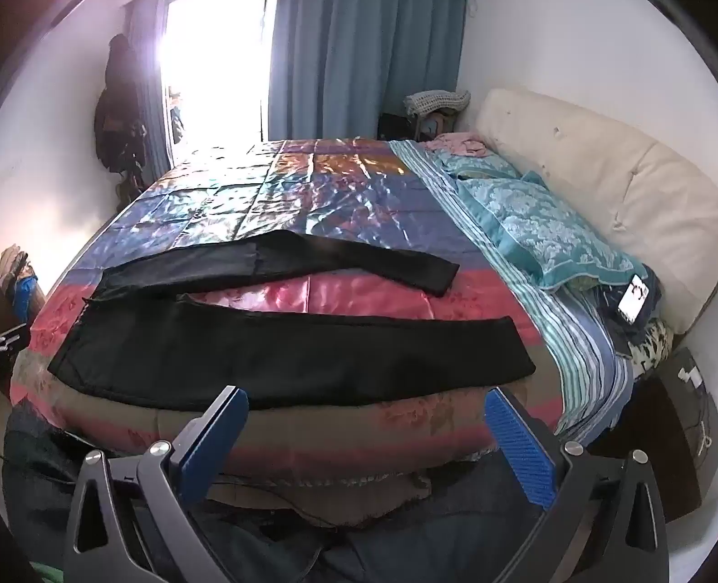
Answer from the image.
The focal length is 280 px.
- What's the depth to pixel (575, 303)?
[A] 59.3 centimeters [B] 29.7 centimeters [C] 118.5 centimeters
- [A]
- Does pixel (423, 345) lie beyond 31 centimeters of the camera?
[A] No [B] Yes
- [B]
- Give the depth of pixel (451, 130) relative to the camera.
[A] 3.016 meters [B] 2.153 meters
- [B]
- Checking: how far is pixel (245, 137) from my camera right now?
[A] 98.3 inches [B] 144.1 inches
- [A]
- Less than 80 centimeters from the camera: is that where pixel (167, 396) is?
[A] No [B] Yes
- [B]
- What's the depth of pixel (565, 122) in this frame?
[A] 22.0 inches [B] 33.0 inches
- [B]
